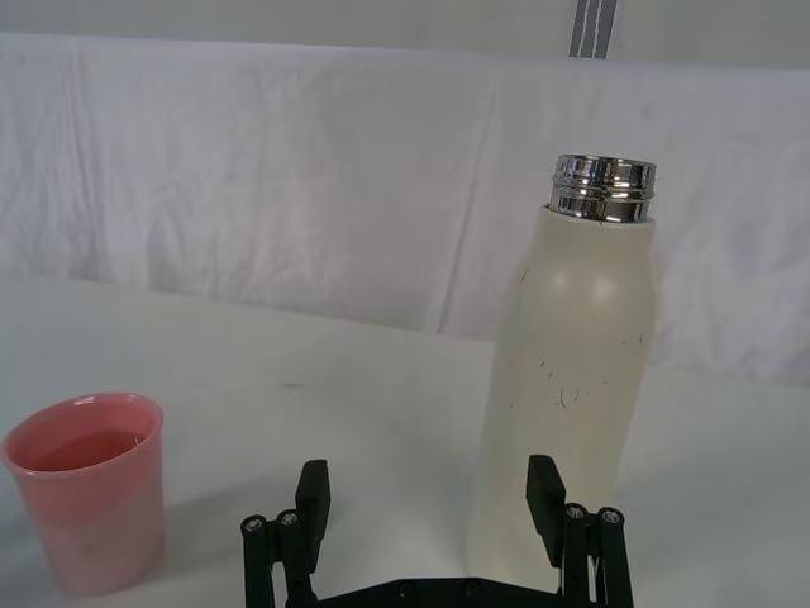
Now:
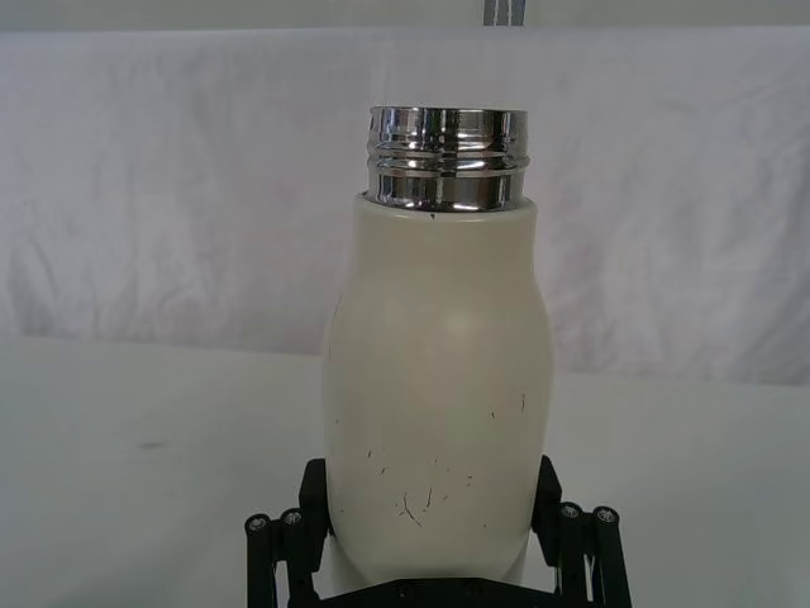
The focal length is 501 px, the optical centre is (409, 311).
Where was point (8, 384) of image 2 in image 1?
[163, 329]
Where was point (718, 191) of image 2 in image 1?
[779, 214]
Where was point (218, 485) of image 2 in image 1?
[347, 419]
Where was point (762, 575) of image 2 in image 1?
[786, 524]
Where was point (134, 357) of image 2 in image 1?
[256, 317]
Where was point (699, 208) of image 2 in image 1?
[760, 227]
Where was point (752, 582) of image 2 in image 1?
[777, 527]
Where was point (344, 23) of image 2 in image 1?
[444, 37]
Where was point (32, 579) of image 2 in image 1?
[228, 464]
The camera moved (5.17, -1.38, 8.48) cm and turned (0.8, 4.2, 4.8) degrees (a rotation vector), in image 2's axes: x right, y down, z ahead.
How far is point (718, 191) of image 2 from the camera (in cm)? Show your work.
In image 1: (779, 214)
Lens distortion: small
Corrected for the turn = (779, 214) rotated by (-0.8, -4.2, -4.8) degrees = (716, 198)
Disparity in y = 198 - 191 = 7 px, too small to triangulate
Depth by eye ≈ 46.5 cm
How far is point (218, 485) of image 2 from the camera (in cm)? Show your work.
In image 1: (347, 419)
Lens distortion: small
Corrected for the turn = (347, 419) rotated by (-0.8, -4.2, -4.8) degrees = (319, 434)
Disparity in x = 319 - 218 = 101 px
Pixels from centre = 319 - 409 = -90 px
Depth = (focal length × move right - pixels from centre × move ahead) / disparity = (501 × 5.17 - (-90) × 8.48) / 101 = (2590.17 - (-763.2)) / 101 = 3353.37 / 101 = 33.2 cm
